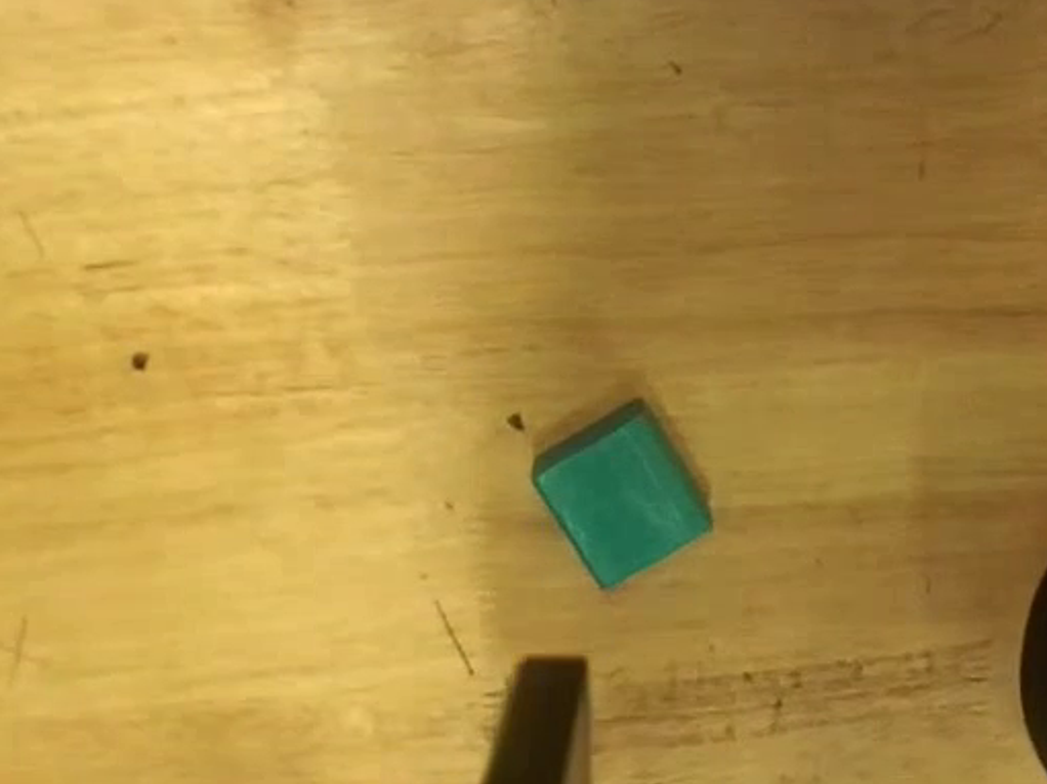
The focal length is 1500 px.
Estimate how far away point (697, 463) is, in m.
0.386
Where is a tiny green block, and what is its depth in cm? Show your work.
Position in the image: (613, 482)
Endpoints: (582, 430), (662, 559)
Span in the image = sqrt((662 - 582)**2 + (559 - 430)**2) = 152 px
True span ~ 3.7 cm
Depth = focal length * true span / span in the image = 1500 * 3.7 / 152 = 36.5 cm
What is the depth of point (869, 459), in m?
0.389
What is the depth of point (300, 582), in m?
0.387
